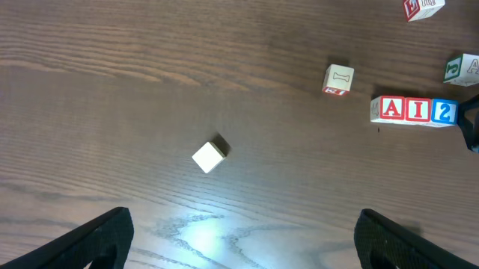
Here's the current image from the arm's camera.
the plain wood block located at x=208, y=156 width, estimated	3.3 cm
